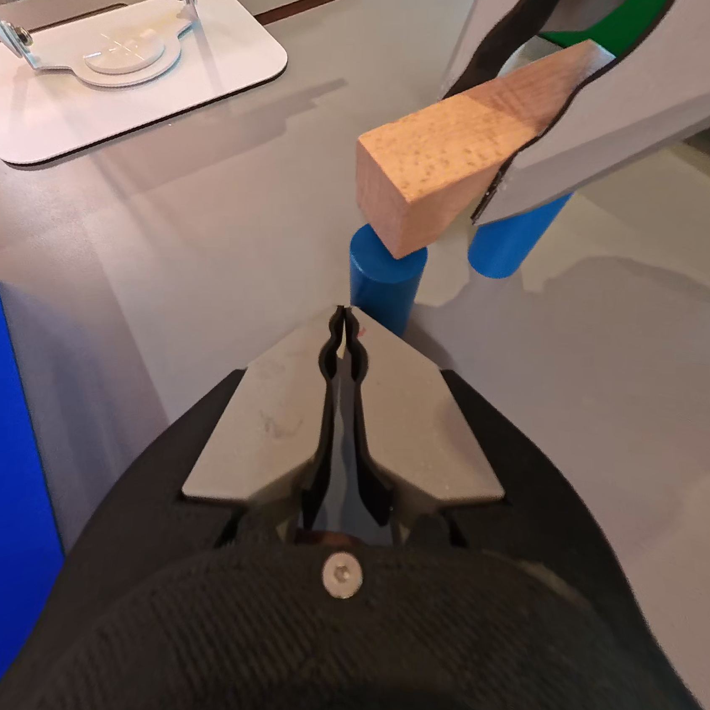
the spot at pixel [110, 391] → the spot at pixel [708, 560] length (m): 0.272
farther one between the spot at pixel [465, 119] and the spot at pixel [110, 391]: spot at pixel [110, 391]
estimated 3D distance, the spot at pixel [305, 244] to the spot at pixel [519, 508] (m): 0.176
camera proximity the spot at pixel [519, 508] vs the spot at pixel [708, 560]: spot at pixel [519, 508]
